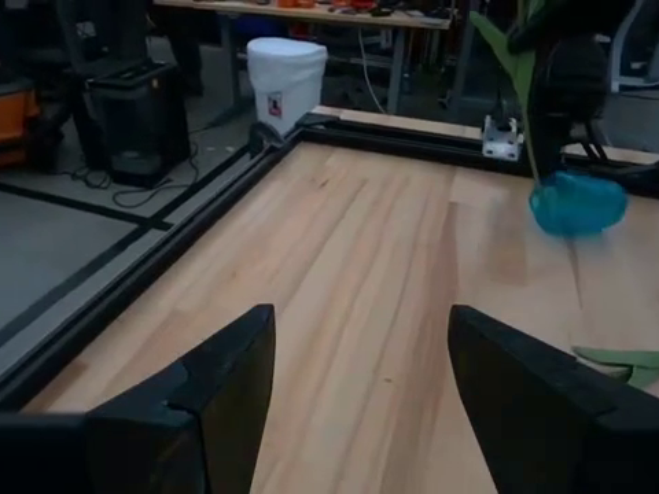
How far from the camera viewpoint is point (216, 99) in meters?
3.429

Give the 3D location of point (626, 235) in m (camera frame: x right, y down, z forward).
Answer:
(0.348, -0.014, 0.517)

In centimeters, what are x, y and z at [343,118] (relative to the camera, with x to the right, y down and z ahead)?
(2.6, -23.2, 80.8)

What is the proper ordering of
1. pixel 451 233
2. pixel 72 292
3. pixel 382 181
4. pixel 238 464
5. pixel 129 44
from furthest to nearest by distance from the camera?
pixel 129 44, pixel 72 292, pixel 382 181, pixel 451 233, pixel 238 464

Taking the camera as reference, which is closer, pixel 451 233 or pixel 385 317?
pixel 385 317

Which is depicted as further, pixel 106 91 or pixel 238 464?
pixel 106 91

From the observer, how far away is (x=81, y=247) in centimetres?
184.1

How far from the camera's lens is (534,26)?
35.8cm

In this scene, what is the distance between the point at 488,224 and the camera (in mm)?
527

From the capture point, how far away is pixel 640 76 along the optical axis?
8.344 feet

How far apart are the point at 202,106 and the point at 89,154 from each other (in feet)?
3.864

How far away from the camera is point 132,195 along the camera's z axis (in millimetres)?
2193

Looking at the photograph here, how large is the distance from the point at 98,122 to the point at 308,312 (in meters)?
2.239

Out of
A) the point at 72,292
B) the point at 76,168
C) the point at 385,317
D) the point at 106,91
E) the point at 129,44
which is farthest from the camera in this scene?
the point at 129,44

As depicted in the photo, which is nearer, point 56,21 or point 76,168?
point 76,168

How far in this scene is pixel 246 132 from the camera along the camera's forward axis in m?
2.921

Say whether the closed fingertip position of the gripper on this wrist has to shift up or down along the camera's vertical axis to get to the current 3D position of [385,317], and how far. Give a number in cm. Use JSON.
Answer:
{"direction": "down", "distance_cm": 4.2}

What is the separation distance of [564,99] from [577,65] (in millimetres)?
41

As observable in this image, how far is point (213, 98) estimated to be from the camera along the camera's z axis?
11.316ft

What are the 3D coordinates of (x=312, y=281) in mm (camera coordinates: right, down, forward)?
(-17, 34, 429)

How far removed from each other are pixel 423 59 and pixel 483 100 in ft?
2.794

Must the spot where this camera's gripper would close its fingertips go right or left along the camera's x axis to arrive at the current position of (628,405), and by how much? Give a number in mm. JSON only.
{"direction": "right", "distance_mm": 31}

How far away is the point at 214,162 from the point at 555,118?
86.32 inches

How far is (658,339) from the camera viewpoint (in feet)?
1.244

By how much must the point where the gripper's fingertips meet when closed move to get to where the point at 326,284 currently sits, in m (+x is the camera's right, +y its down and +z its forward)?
(-0.013, 0.016, 0.316)

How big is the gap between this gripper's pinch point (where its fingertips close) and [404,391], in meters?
0.239

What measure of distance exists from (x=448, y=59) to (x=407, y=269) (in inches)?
129.40
